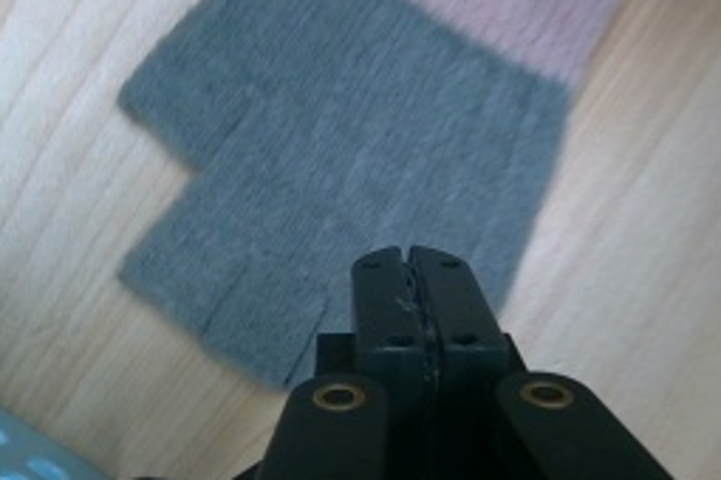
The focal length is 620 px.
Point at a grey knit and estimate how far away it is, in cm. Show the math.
Location: (388, 151)
Endpoints: (134, 79), (507, 286)
Size in the image = sqrt((507 - 134)**2 + (286 - 79)**2) = 427 px
Physical size ~ 11.0 cm
Distance = focal length * physical size / size in the image = 620 * 11.0 / 427 = 16.0 cm
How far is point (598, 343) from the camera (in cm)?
17.0
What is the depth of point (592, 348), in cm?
17.0
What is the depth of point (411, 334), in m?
0.09
